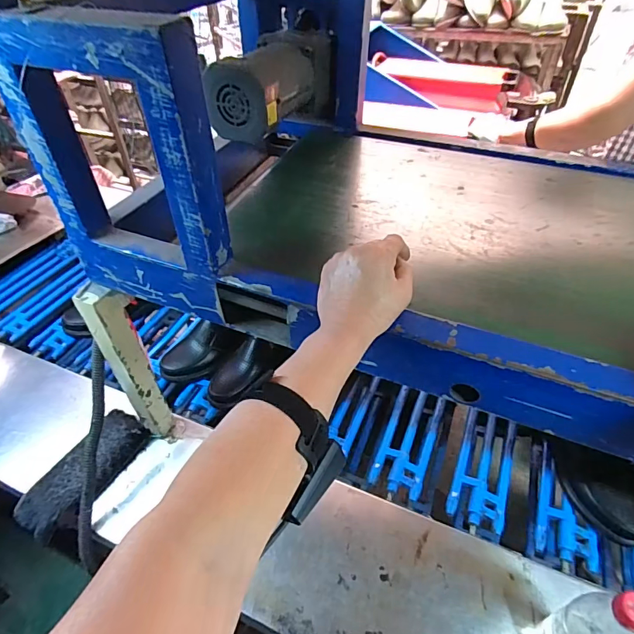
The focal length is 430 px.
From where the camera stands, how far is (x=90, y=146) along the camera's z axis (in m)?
1.884

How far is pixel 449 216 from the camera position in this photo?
56.8 centimetres

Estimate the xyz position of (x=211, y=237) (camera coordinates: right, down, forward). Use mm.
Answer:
(-110, -82, 446)

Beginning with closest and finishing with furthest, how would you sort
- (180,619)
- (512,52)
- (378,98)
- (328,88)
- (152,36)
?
(180,619), (152,36), (328,88), (378,98), (512,52)

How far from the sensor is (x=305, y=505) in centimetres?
33.0

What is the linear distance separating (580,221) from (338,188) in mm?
325

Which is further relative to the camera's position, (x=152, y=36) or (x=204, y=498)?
(x=152, y=36)

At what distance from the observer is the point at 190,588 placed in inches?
8.37

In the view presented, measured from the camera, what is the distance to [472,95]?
1.336 m

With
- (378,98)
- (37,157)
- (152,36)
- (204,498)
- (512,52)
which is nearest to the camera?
(204,498)

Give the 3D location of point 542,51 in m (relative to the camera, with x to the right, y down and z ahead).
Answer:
(0.934, -1.099, 1.779)

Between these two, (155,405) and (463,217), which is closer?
(463,217)

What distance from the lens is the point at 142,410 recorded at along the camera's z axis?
718 millimetres

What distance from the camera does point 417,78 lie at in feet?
4.418

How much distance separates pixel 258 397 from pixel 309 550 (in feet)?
1.461

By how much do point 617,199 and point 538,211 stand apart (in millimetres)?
119

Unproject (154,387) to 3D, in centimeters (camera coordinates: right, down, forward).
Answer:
(-27.2, 11.8, 72.0)

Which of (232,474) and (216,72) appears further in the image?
(216,72)

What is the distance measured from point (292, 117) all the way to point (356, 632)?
2.510 ft

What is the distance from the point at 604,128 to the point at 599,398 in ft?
2.241

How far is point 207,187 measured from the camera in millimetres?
413

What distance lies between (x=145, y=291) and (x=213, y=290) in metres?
0.118

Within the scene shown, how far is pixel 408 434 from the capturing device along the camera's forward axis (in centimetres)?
81.9
